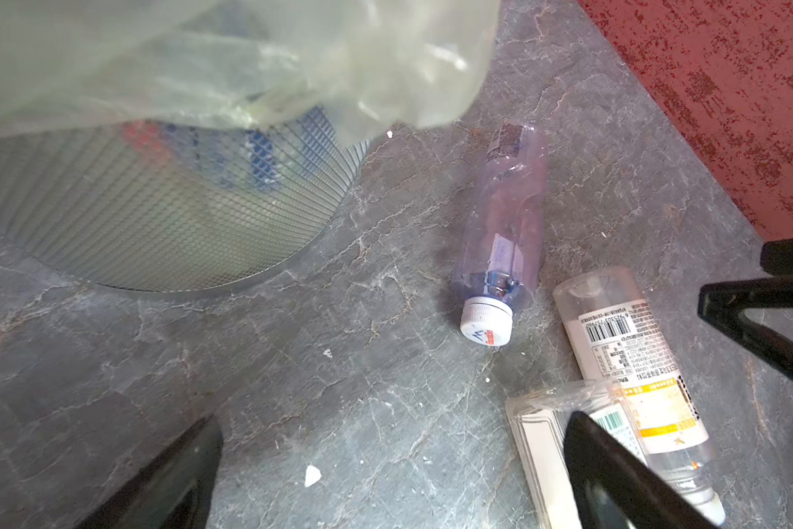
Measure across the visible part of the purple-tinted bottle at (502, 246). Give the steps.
Actual size ≈ 17.5 cm
Opposite edges: (480, 343), (531, 125)
Size in the image = √((531 − 480)² + (343 − 125)²) = 224 px
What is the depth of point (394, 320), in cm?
23.9
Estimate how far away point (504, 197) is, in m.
0.253
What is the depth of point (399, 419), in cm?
21.4
